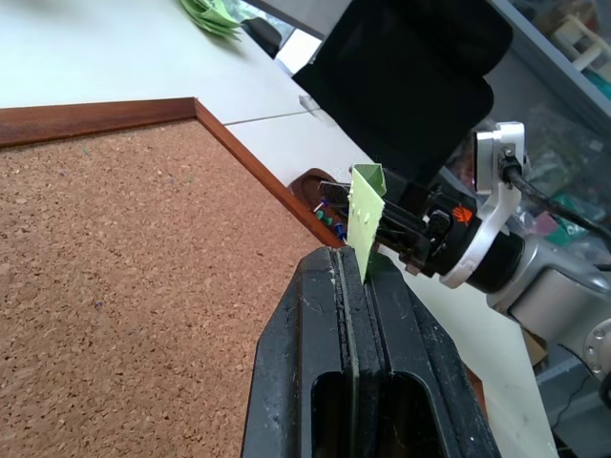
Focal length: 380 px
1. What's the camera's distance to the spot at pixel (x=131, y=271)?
Around 14.7 centimeters.
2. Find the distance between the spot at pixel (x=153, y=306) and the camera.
Around 14.3 centimeters.
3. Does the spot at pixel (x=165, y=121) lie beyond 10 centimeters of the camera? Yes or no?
Yes.
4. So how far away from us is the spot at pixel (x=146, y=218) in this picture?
Around 17.0 centimeters.
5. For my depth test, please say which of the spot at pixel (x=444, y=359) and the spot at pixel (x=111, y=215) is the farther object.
The spot at pixel (x=111, y=215).
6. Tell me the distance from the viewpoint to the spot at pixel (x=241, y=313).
Around 17.1 centimeters.
